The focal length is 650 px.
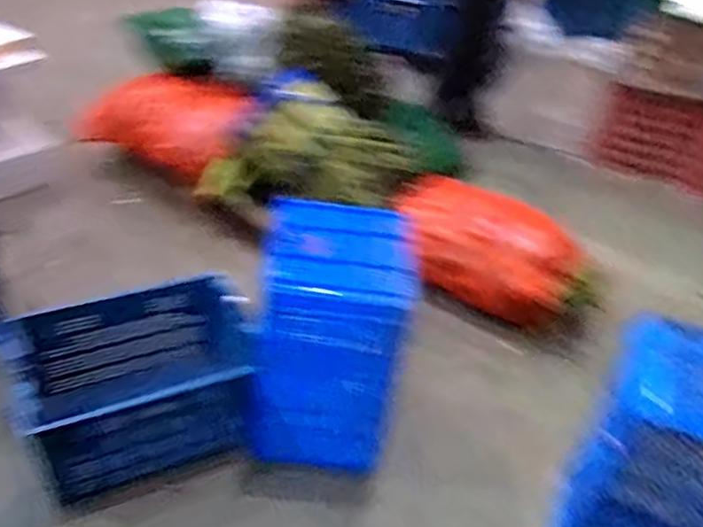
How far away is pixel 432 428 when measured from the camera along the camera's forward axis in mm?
2384

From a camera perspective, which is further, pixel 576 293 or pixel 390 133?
pixel 390 133

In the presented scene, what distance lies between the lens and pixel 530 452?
2.34m

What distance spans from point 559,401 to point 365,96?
52.85 inches

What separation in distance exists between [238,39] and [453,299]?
139.0cm

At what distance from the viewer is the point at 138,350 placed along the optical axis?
1912 millimetres

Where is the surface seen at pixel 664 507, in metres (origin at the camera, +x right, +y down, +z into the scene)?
(0.722, 0.564, 1.565)

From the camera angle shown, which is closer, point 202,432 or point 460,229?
point 202,432

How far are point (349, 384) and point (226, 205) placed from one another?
1096mm

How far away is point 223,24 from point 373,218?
142.6 centimetres

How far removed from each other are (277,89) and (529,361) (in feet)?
4.46

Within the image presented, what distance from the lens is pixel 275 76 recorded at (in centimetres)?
253.4

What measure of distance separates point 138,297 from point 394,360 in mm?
745

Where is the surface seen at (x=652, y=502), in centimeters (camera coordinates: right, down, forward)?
(70.1, 55.9, 158.0)

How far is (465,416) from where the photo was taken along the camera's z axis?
93.08 inches

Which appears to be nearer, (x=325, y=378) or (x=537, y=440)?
(x=325, y=378)

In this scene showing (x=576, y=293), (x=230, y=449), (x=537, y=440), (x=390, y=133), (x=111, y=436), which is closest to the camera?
(x=111, y=436)

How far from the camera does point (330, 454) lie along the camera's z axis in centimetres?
177.3

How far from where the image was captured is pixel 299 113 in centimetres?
233.1

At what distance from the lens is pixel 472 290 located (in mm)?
2106

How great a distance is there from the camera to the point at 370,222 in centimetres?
167.7

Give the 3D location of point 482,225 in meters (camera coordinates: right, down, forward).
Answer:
(0.425, -0.125, 2.147)

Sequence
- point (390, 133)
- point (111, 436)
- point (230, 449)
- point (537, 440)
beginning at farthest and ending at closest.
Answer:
point (390, 133), point (537, 440), point (230, 449), point (111, 436)
